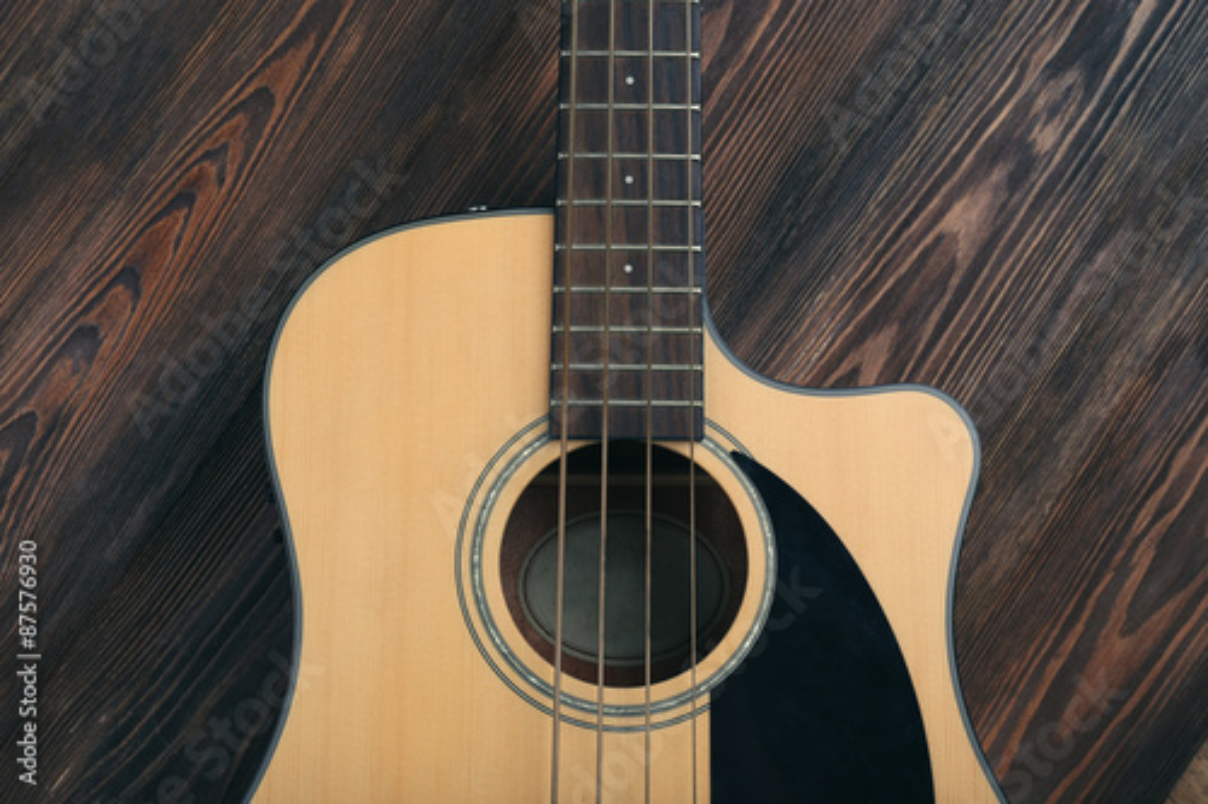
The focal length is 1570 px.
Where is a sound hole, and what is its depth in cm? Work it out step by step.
Pixel: (624, 563)
Edges: (501, 558), (745, 568)
Span in pixels = sqrt((745 - 501)**2 + (568 - 558)**2) = 244 px
Actual span ~ 10.3 cm
Depth = focal length * actual span / span in pixels = 1570 * 10.3 / 244 = 66.3 cm
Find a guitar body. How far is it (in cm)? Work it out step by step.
Pixel: (445, 496)
Edges: (279, 467), (953, 662)
Span in pixels = sqrt((953 - 279)**2 + (662 - 467)**2) = 702 px
Actual span ~ 27.7 cm
Depth = focal length * actual span / span in pixels = 1570 * 27.7 / 702 = 62.0 cm
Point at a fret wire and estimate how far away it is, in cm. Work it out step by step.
Pixel: (626, 402)
Edges: (549, 402), (704, 404)
Span in pixels = sqrt((704 - 549)**2 + (404 - 402)**2) = 155 px
Actual span ~ 6.2 cm
Depth = focal length * actual span / span in pixels = 1570 * 6.2 / 155 = 62.8 cm
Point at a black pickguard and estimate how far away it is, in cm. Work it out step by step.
Pixel: (817, 682)
Edges: (788, 486), (832, 800)
Span in pixels = sqrt((832 - 788)**2 + (800 - 486)**2) = 317 px
Actual span ~ 12.3 cm
Depth = focal length * actual span / span in pixels = 1570 * 12.3 / 317 = 60.9 cm
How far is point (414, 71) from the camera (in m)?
0.781
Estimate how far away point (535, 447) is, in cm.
62.3
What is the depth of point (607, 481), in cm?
66.1
